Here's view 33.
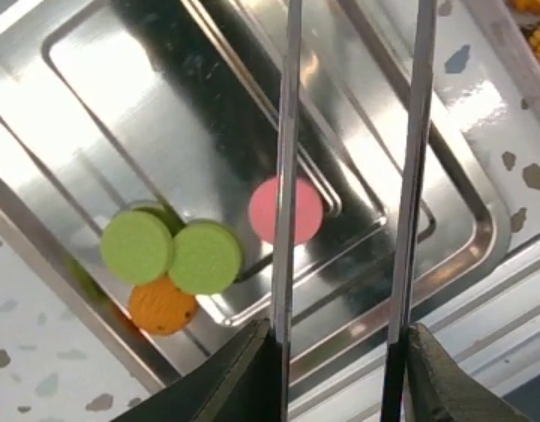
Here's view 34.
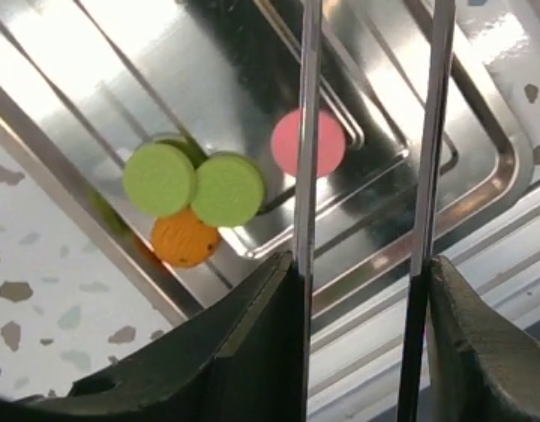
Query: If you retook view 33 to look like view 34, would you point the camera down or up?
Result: down
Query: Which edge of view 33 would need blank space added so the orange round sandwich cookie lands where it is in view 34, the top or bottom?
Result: bottom
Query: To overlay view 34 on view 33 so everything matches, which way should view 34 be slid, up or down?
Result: down
